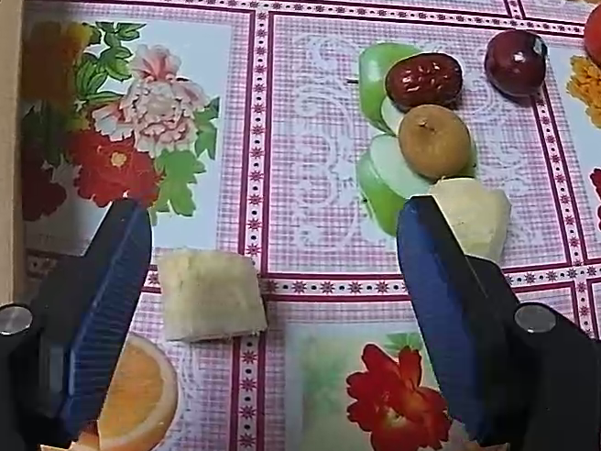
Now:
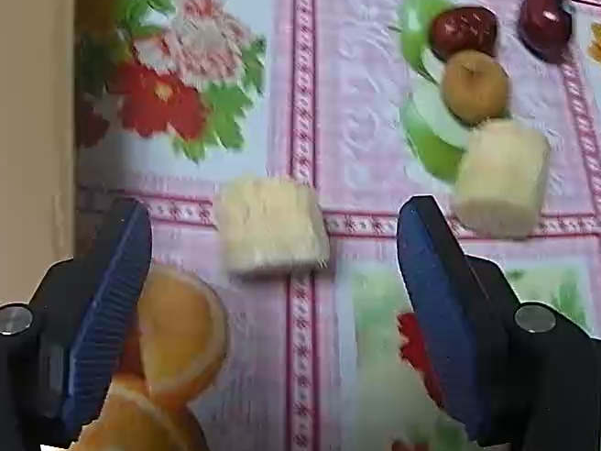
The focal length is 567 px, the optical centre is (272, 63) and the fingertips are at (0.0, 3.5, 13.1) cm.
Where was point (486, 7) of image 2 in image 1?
[450, 53]
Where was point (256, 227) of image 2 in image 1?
[190, 298]
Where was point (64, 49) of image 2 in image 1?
[12, 126]
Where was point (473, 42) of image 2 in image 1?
[432, 92]
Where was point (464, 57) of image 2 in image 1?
[419, 111]
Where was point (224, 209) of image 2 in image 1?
[166, 279]
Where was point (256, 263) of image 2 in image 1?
[195, 332]
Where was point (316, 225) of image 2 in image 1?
[250, 296]
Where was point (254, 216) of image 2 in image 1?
[188, 288]
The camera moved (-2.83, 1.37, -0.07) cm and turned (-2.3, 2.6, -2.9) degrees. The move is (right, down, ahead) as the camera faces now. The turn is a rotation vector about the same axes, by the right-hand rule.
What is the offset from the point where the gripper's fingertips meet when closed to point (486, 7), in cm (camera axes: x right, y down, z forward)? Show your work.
Match in image 1: (450, 53)
Lens distortion: too large to triangulate
Depth ≈ 22.3 cm
Right of the camera ≈ 8.9 cm
Down from the camera ≈ -2.3 cm
From the fingertips = (right, down, depth) − fingertips = (8.9, -2.3, 22.3) − (0.0, 3.5, 13.1) = (8.9, -5.8, 9.2) cm
Between the fingers? no
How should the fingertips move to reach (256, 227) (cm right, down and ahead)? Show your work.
Match in image 1: (190, 298)
Lens distortion: noticeable, but triangulation still works here
Corrected for the turn = (190, 298) rotated by (2.3, -2.6, 2.9) degrees = (154, 268)
Shift in x = 154 − 256 = -102 px
Pixels from centre = 154 − 272 = -118 px
Depth = (focal length × move right − pixels from centre × move ahead) ÷ shift = (567 × (-2.83) − (-118) × (-0.07)) ÷ (-102) = (-1604.61 − 8.26) ÷ (-102) = -1612.87 ÷ (-102) = 15.8 cm
Right of the camera = (x − centre x) × depth ÷ focal length = (256 − 272) × 15.8 ÷ 567 = -0.4 cm
Down from the camera = (y − centre y) × depth ÷ focal length = (227 − 63) × 15.8 ÷ 567 = 4.6 cm
From the fingertips = (right, down, depth) − fingertips = (-0.4, 4.6, 15.8) − (0.0, 3.5, 13.1) = (-0.4, 1.1, 2.7) cm
Between the fingers? no
